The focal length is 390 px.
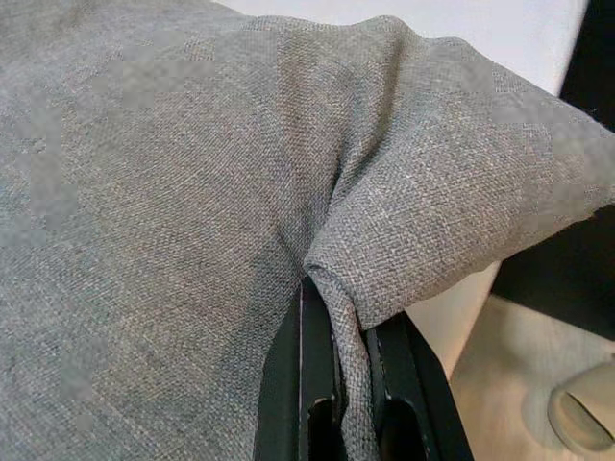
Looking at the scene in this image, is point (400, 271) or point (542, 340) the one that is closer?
point (400, 271)

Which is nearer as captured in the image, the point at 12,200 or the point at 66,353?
the point at 66,353

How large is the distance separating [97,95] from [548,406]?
0.730 metres

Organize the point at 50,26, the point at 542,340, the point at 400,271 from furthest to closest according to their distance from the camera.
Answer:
the point at 542,340 → the point at 50,26 → the point at 400,271

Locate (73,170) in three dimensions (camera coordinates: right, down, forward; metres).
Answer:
(-0.067, -0.016, 0.111)

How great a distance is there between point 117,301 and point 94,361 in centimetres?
1.4

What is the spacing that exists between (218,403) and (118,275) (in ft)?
0.127

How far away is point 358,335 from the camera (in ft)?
0.247

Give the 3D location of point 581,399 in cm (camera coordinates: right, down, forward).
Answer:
(40.0, 25.3, 57.0)

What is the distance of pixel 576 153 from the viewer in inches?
4.10

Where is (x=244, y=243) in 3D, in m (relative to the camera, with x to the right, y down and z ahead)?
(-0.017, 0.005, 0.107)

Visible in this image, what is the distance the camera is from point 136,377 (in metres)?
0.083

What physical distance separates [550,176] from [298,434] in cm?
8.4

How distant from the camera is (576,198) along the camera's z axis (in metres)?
0.103

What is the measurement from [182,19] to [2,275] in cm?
11.5

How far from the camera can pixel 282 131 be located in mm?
118

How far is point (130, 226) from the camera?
10.1cm

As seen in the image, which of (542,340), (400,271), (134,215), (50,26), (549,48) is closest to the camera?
(400,271)

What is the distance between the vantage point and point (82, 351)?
85mm

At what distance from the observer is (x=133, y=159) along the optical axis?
113 mm

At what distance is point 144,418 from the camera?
0.265 feet

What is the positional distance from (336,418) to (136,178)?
0.082m

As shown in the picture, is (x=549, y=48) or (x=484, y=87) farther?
(x=549, y=48)
